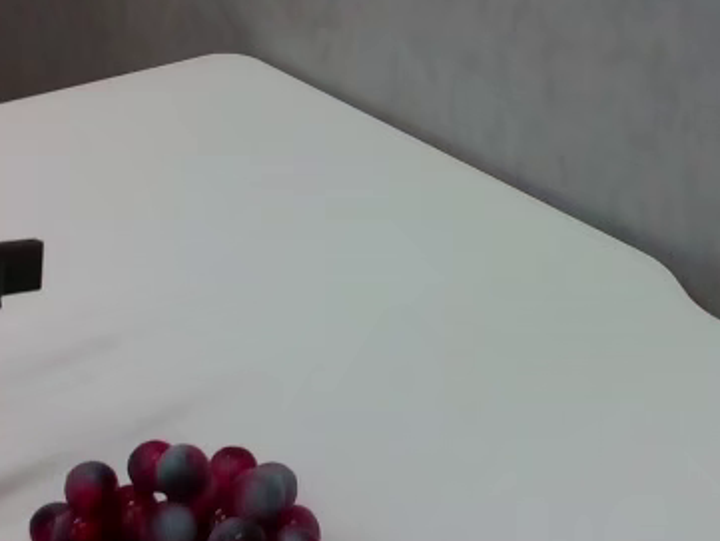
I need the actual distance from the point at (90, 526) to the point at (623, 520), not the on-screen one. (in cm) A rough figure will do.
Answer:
21
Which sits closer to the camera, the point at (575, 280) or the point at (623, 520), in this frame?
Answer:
point at (623, 520)
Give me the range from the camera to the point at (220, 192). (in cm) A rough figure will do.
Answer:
73
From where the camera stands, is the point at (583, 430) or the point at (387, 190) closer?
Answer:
point at (583, 430)
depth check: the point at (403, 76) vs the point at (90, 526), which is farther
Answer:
point at (403, 76)
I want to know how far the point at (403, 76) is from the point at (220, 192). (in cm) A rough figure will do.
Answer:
16
